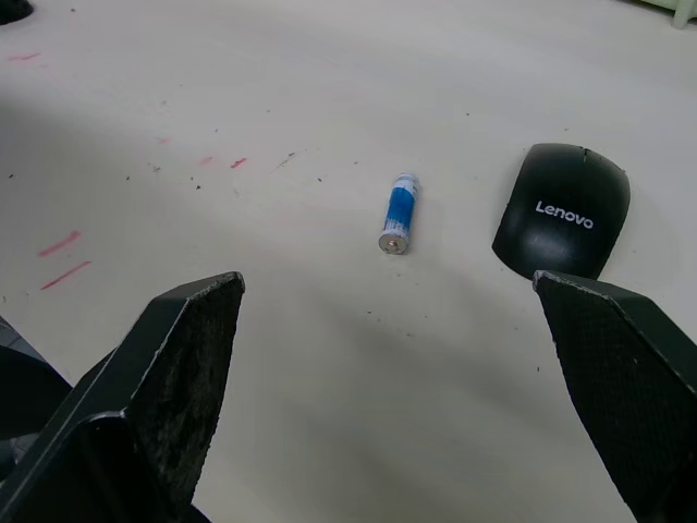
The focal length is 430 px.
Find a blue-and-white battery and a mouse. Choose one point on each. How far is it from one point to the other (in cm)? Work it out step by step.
Blue-and-white battery: at (393, 242), depth ≈ 19.6 cm
Mouse: at (567, 207), depth ≈ 18.8 cm
Gap across the image ≈ 7.8 cm
Depth gap = 19.6 − 18.8 = 0.8 cm
Distance = √(gap across the image² + depth gap²) = √(7.8² + 0.8²) = 7.8 cm
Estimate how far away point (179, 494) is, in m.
0.065
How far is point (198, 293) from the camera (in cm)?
7.7
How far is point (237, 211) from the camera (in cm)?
21.6
